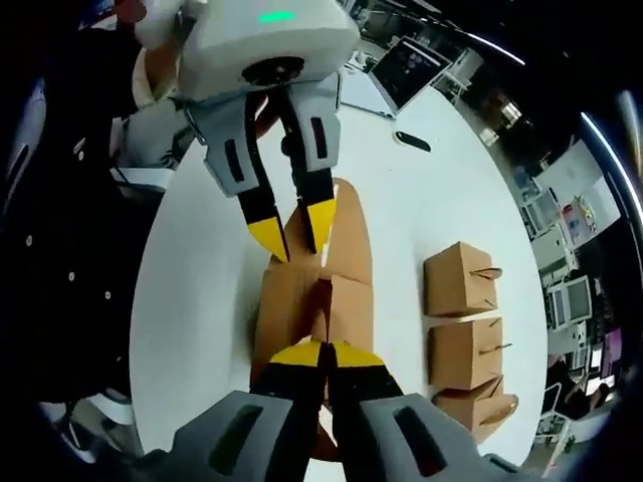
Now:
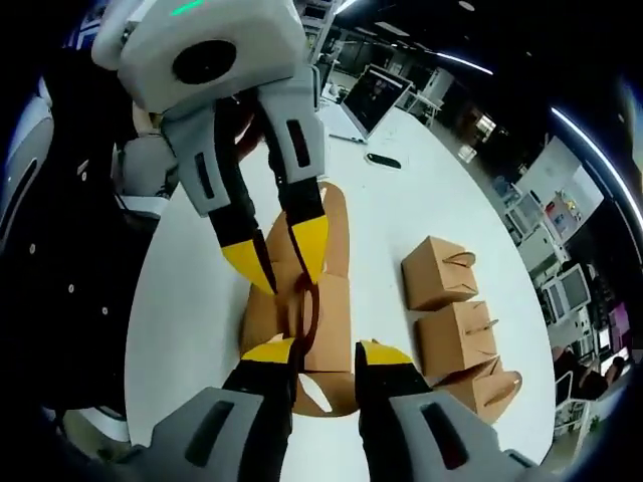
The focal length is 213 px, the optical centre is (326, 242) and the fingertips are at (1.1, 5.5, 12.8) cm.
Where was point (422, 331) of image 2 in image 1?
[435, 341]
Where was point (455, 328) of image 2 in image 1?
[470, 347]
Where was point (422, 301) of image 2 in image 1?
[441, 311]
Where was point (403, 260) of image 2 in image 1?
[426, 260]
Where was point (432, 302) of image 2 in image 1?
[451, 313]
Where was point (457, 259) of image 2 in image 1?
[484, 273]
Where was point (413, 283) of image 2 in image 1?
[434, 289]
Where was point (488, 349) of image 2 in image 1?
[495, 370]
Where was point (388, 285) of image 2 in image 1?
[408, 288]
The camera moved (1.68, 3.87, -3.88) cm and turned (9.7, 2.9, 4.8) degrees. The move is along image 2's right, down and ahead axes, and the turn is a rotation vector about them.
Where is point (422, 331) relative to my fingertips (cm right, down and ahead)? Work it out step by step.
In image 1: (435, 341)
Lens distortion: too large to triangulate
Depth by eye ≈ 28.4 cm
Right of the camera ≈ 14.9 cm
Down from the camera ≈ 13.9 cm
Offset = (right, down, depth) - fingertips = (14.9, 13.9, 28.4) - (1.1, 5.5, 12.8) = (13.8, 8.4, 15.6) cm
Between the fingers? no
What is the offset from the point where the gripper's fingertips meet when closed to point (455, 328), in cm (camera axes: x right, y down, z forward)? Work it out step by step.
In image 1: (470, 347)
Lens distortion: too large to triangulate
Depth by eye ≈ 22.5 cm
Right of the camera ≈ 17.0 cm
Down from the camera ≈ 11.4 cm
Offset = (right, down, depth) - fingertips = (17.0, 11.4, 22.5) - (1.1, 5.5, 12.8) = (15.9, 5.9, 9.7) cm
Between the fingers? no
